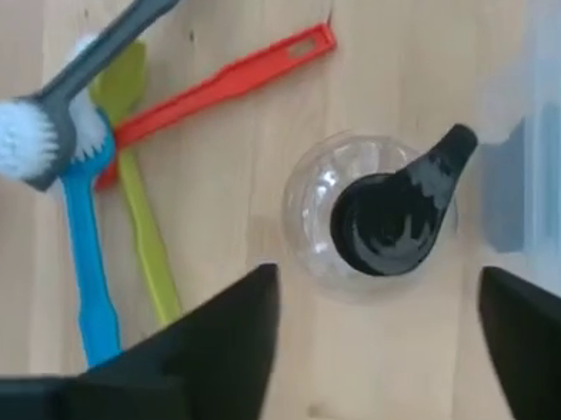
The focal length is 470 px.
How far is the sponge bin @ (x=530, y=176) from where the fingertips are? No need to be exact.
Distance is 8 cm.

